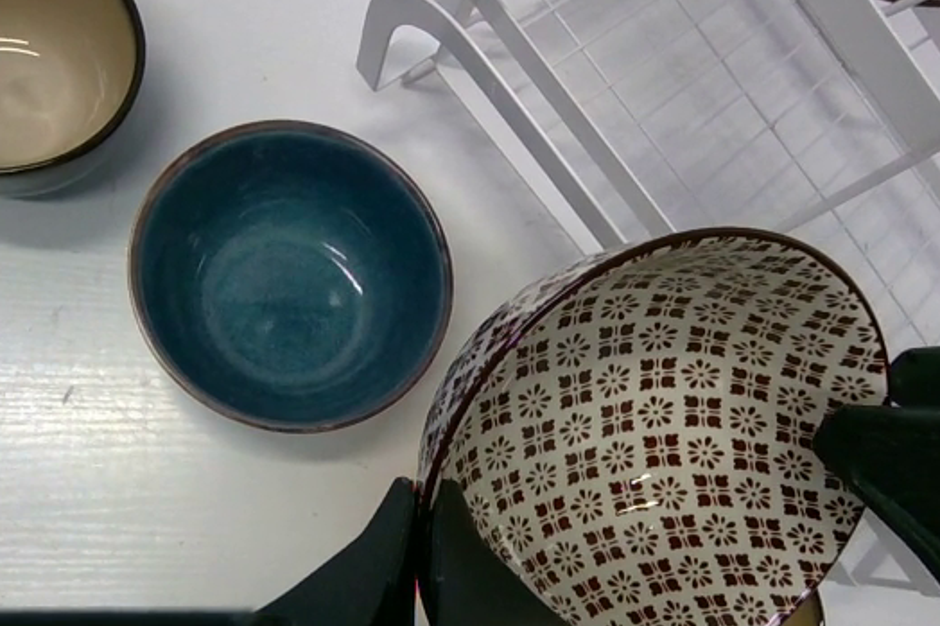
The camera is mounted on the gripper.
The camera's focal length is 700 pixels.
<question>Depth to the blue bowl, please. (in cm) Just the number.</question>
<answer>36.2</answer>
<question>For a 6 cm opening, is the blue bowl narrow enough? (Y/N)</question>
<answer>N.</answer>
